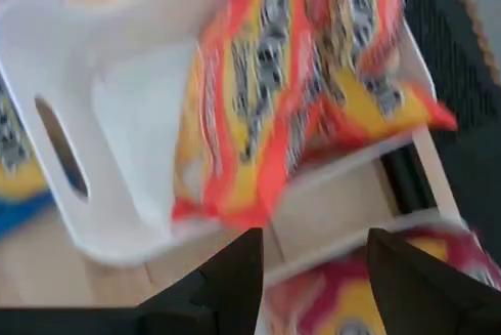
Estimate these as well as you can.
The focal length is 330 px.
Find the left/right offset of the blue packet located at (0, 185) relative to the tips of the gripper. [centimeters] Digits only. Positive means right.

-16.9

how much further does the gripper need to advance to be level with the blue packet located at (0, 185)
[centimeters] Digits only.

7.3

